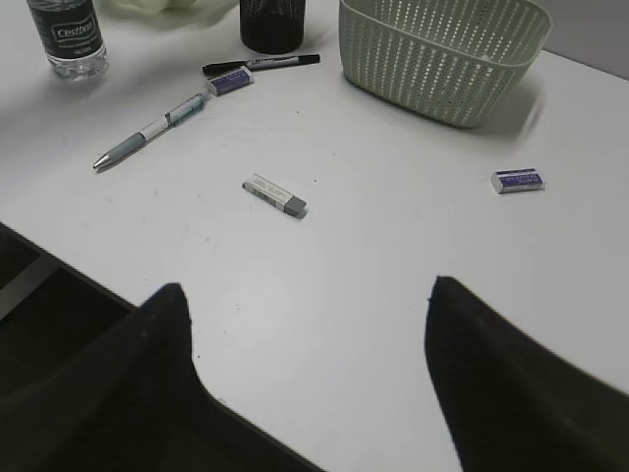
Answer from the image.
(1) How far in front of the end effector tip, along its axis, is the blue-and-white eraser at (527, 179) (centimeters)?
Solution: 32.8 cm
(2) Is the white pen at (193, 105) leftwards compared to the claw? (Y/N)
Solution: Y
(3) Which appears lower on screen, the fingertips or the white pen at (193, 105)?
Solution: the fingertips
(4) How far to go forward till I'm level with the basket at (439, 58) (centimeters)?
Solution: 36.9 cm
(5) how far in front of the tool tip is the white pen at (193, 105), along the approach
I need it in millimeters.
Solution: 391 mm
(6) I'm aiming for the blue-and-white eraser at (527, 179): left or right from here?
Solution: right
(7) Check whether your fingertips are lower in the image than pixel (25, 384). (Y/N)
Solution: N
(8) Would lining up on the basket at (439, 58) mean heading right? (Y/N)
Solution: Y
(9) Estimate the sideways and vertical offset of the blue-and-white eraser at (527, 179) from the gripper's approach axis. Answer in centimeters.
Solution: 21.0 cm to the right, 8.4 cm down
